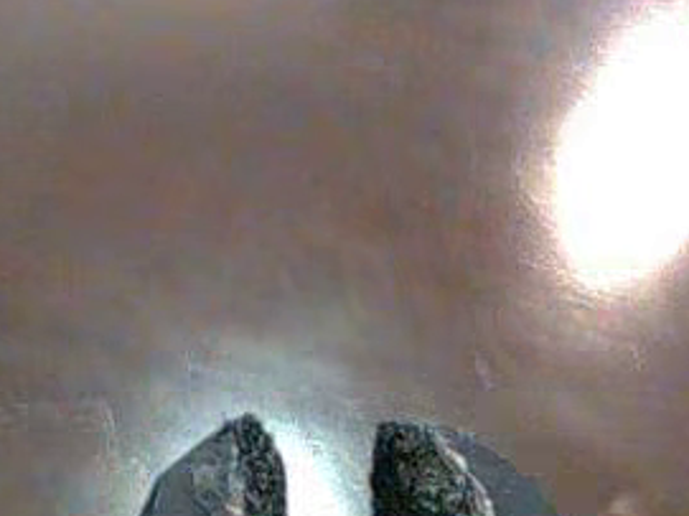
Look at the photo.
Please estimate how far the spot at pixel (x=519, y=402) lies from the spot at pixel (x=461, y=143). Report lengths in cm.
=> Roughly 8.9 cm.
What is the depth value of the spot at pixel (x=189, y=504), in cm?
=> Roughly 8.7 cm.
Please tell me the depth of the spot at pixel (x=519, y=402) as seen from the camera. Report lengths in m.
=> Roughly 0.185 m.
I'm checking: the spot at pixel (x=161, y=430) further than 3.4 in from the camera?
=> Yes.
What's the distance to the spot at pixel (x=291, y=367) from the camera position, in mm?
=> Roughly 188 mm.
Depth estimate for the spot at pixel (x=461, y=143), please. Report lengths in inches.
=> Roughly 10.1 in.
